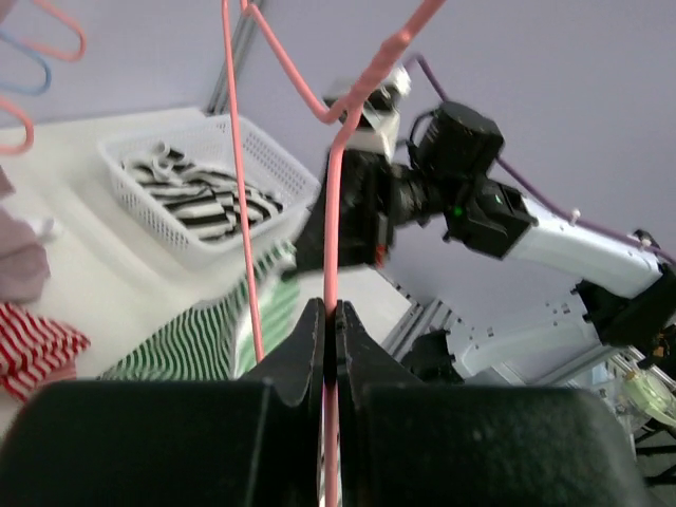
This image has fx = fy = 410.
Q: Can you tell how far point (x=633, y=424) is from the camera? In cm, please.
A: approx. 89.1 centimeters
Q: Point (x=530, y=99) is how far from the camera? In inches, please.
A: approx. 28.3 inches
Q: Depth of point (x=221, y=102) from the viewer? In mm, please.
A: approx. 1052 millimeters
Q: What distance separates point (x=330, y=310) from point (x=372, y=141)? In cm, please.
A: approx. 24.1 centimeters
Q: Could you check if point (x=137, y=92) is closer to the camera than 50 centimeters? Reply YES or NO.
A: NO
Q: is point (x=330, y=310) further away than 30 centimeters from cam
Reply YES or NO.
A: NO
